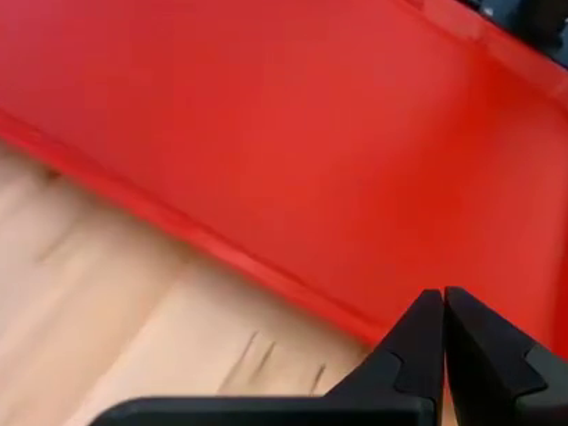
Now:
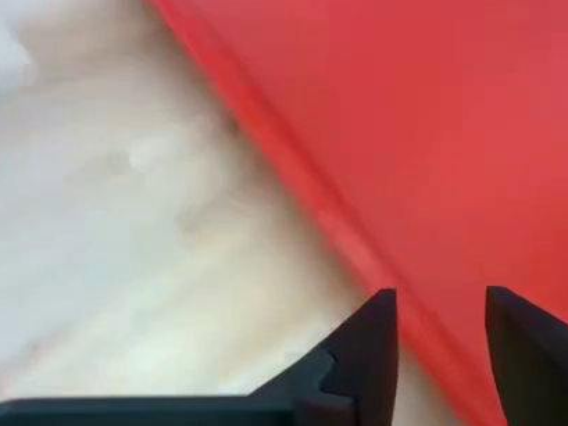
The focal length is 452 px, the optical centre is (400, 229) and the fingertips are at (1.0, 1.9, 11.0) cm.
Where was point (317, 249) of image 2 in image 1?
[161, 246]
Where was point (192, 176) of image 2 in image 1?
[32, 224]
